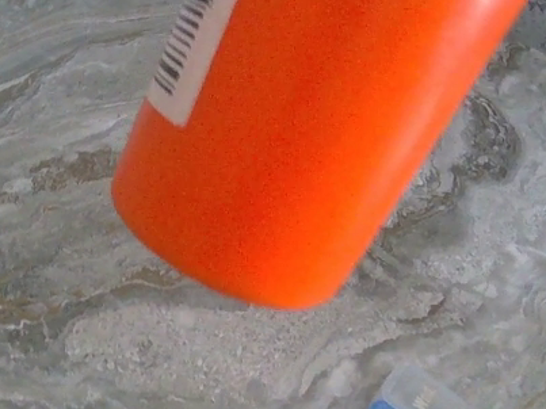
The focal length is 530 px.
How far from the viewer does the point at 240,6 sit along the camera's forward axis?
0.270 feet

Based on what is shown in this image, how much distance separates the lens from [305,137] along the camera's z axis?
0.085 m

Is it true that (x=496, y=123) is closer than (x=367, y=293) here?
No

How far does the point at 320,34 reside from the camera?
8.0 centimetres

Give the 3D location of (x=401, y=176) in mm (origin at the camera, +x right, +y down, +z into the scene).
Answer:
(23, -5, 97)

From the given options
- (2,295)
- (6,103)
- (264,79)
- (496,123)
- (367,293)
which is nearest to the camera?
(264,79)

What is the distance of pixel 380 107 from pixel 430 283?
0.281 meters

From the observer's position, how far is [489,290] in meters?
0.352

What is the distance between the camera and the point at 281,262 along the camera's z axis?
0.093m

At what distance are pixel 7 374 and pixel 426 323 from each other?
0.236m

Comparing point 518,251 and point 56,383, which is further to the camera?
point 518,251

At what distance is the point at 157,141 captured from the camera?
0.092 m

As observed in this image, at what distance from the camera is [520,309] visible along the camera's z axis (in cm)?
34.7

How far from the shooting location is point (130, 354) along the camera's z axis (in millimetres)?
267

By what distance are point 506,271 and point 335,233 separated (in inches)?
12.20

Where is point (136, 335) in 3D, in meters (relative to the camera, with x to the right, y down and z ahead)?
(-0.073, 0.070, 0.275)

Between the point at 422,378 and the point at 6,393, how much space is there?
0.207 meters

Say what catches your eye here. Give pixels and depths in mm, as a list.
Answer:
- orange bottle [320, 111]: 83 mm
